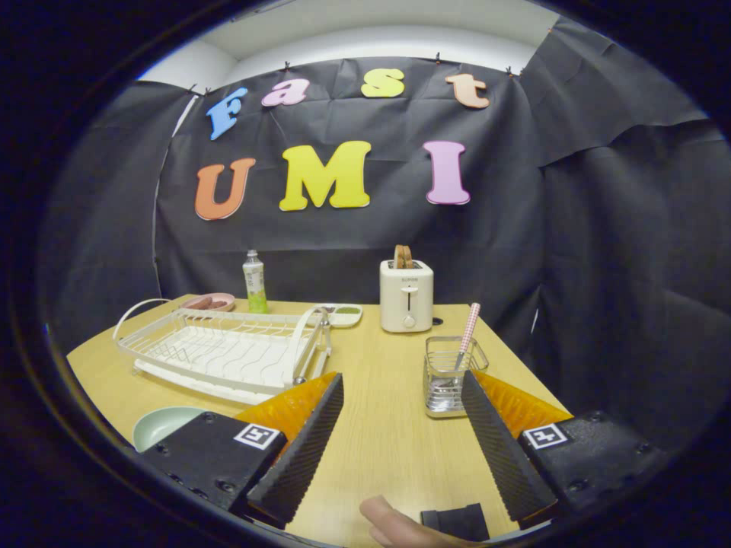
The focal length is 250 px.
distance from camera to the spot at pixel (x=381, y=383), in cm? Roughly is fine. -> approx. 37 cm
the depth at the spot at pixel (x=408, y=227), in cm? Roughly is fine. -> approx. 90 cm
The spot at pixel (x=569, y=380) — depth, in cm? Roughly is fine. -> approx. 55 cm
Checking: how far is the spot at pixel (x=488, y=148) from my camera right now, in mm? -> approx. 814 mm
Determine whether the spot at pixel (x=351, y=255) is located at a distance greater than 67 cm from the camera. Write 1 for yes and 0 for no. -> 1
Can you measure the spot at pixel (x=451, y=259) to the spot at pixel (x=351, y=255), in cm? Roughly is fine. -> approx. 38 cm
